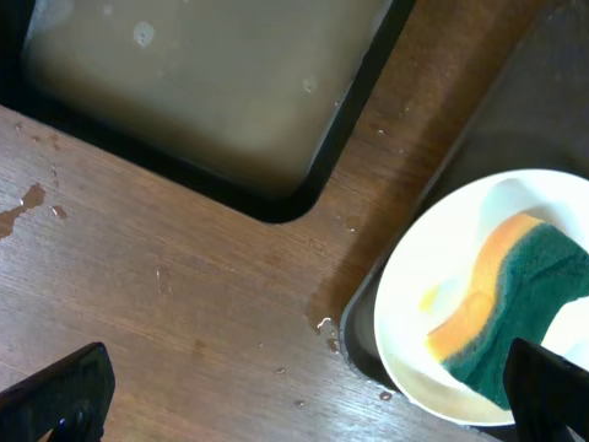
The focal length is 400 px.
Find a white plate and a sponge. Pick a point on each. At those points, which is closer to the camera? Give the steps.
White plate: pixel (431, 259), depth ≈ 27.3 cm
Sponge: pixel (535, 274), depth ≈ 24.5 cm
Comparison: 24.5 < 27.3
Closer to the camera: sponge
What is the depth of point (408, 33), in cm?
23.9
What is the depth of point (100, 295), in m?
0.267
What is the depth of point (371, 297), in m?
0.277
